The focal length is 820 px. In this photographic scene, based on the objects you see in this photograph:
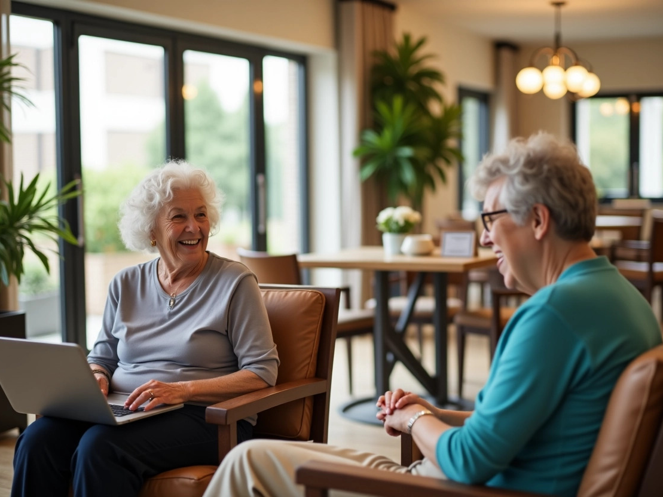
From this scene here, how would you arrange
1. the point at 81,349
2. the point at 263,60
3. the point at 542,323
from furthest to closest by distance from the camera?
1. the point at 263,60
2. the point at 81,349
3. the point at 542,323

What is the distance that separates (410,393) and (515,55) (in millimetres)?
9036

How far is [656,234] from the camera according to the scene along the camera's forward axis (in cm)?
636

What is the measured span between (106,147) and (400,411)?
3.84 metres

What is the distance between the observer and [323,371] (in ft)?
8.38

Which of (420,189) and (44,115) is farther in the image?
(420,189)

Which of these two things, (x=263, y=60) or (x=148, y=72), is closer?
(x=148, y=72)

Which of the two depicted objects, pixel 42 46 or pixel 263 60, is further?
pixel 263 60

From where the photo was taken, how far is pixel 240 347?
2.34 meters

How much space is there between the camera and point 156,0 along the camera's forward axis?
202 inches

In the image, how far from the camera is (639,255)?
755 cm

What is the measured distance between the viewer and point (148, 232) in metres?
2.56

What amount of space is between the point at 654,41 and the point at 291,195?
539 centimetres

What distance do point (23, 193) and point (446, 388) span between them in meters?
2.37

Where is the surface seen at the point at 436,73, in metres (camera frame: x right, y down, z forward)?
(0.90, -1.51, 7.07)

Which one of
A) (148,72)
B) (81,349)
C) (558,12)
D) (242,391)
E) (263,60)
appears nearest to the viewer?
(81,349)

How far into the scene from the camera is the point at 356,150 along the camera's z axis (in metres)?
6.71

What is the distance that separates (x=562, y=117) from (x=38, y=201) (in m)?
7.85

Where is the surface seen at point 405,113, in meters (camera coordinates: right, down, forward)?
(0.60, -1.10, 6.68)

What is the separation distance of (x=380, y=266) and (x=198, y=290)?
179 centimetres

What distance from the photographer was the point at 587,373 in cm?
148

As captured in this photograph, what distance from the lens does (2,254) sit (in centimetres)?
362

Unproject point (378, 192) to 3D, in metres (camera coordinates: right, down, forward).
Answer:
(0.41, -0.49, 7.18)
